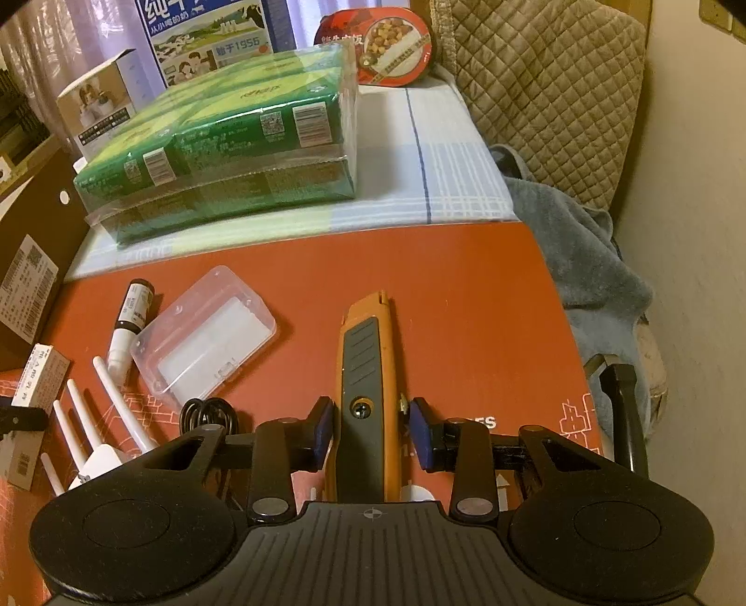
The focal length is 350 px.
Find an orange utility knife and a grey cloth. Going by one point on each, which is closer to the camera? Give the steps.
Orange utility knife: pixel (363, 464), depth ≈ 12.1 cm
Grey cloth: pixel (604, 297), depth ≈ 48.5 cm
Compare the depths: 12.1 < 48.5
Answer: orange utility knife
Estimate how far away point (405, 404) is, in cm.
14.8
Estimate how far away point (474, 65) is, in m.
0.442
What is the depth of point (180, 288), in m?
0.249
